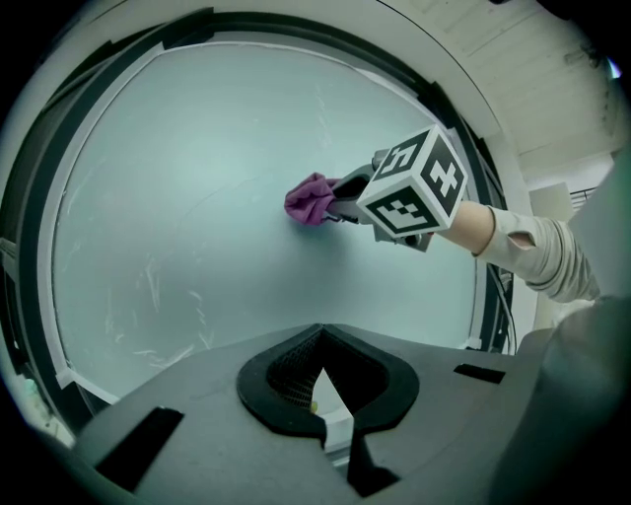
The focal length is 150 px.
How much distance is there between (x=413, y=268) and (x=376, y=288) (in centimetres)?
13.8

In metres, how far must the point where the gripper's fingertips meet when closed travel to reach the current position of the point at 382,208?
0.103

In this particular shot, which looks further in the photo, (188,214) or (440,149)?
(188,214)

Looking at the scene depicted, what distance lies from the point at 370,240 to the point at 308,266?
147mm

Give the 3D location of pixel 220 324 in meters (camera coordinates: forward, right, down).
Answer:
(0.211, -0.165, 0.125)

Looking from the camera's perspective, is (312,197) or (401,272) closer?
(312,197)

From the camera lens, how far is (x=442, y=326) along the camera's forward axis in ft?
1.336

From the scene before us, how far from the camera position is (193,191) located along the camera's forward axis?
0.207 m

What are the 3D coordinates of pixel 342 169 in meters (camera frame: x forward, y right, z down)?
(0.299, 0.054, -0.179)

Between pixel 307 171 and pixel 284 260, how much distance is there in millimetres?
181

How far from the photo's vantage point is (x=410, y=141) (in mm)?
101

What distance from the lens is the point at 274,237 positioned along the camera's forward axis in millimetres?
249

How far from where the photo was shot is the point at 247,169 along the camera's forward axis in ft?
0.784

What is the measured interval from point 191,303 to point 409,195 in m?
0.322

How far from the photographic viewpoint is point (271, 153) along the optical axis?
253 millimetres

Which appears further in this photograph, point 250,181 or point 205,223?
point 250,181

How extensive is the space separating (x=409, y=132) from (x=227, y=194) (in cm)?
62.5

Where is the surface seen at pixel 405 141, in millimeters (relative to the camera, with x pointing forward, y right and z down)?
(109, 83, -103)

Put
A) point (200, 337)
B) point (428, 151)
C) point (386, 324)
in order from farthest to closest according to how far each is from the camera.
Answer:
point (386, 324) → point (200, 337) → point (428, 151)

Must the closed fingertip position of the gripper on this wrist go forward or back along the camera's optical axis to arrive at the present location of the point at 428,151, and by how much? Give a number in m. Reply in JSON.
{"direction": "back", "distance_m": 0.032}

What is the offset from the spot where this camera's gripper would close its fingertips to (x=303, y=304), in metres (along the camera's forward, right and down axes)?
(0.148, -0.034, 0.042)

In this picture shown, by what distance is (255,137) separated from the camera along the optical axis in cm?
24.5

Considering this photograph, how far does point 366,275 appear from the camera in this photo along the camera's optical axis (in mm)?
302

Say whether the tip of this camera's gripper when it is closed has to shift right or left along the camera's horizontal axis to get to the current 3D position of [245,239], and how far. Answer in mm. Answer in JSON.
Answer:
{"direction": "left", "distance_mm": 129}

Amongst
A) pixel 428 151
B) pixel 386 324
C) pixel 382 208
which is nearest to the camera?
pixel 428 151

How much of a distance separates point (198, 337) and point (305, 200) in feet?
0.976

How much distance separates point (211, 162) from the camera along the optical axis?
0.217 meters
